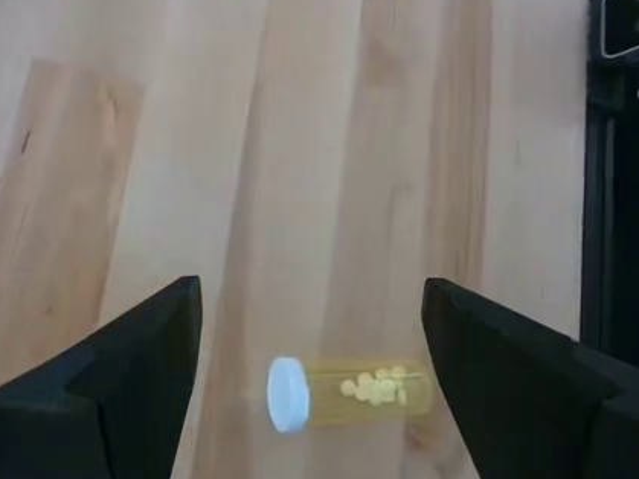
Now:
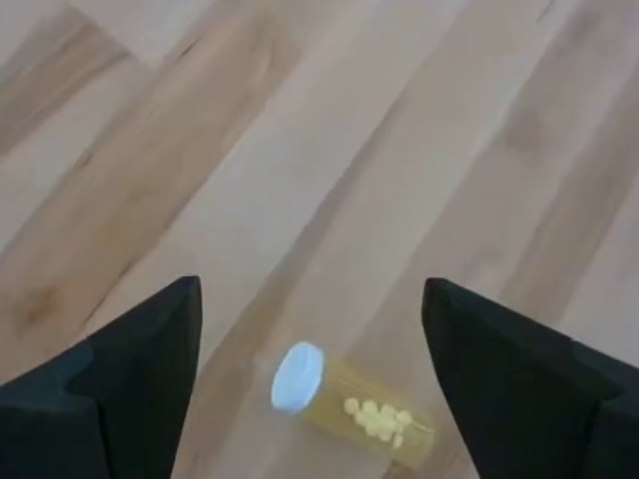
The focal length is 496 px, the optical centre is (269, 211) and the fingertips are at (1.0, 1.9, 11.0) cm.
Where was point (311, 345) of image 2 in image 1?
[286, 358]
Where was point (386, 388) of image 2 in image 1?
[370, 356]
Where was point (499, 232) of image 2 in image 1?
[400, 164]
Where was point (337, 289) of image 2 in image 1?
[284, 293]
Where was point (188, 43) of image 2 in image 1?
[24, 131]
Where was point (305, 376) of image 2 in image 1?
[294, 391]
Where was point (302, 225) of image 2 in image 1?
[224, 249]
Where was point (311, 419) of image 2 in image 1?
[318, 422]
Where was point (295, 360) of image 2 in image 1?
[278, 380]
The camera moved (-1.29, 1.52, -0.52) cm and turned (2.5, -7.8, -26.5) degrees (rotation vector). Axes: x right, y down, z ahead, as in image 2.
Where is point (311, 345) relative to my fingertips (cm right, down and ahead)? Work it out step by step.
In image 1: (286, 358)
Lens distortion: small
Corrected for the turn = (286, 358) rotated by (-2.5, 7.8, 26.5) degrees = (278, 389)
Shift in y = 389 - 345 = 44 px
Pixels from centre = 389 - 211 = 178 px
Depth = (focal length · move down - pixels from centre · move ahead) / shift = (496 · 1.52 - 178 · (-0.52)) / 44 = (753.92 - (-92.56)) / 44 = 846.48 / 44 = 19.2 cm
Right of the camera = (x - centre x) · depth / focal length = (311 - 269) · 19.2 / 496 = 1.6 cm
Down from the camera = (y - centre y) · depth / focal length = (345 - 211) · 19.2 / 496 = 5.2 cm
Offset = (right, down, depth) - fingertips = (1.6, 5.2, 19.2) - (1.0, 1.9, 11.0) = (0.6, 3.3, 8.2) cm
Is that point where the fingertips would close? no
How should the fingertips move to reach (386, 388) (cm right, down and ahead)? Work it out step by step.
In image 1: (370, 356)
Lens distortion: small
Corrected for the turn = (370, 356) rotated by (-2.5, 7.8, 26.5) degrees = (357, 431)
Shift in y = 431 - 388 = 43 px
Pixels from centre = 431 - 211 = 220 px
Depth = (focal length · move down - pixels from centre · move ahead) / shift = (496 · 1.52 - 220 · (-0.52)) / 43 = (753.92 - (-114.4)) / 43 = 868.32 / 43 = 20.2 cm
Right of the camera = (x - centre x) · depth / focal length = (386 - 269) · 20.2 / 496 = 4.8 cm
Down from the camera = (y - centre y) · depth / focal length = (388 - 211) · 20.2 / 496 = 7.2 cm
Offset = (right, down, depth) - fingertips = (4.8, 7.2, 20.2) - (1.0, 1.9, 11.0) = (3.8, 5.3, 9.2) cm
Is that point where the fingertips would close? no
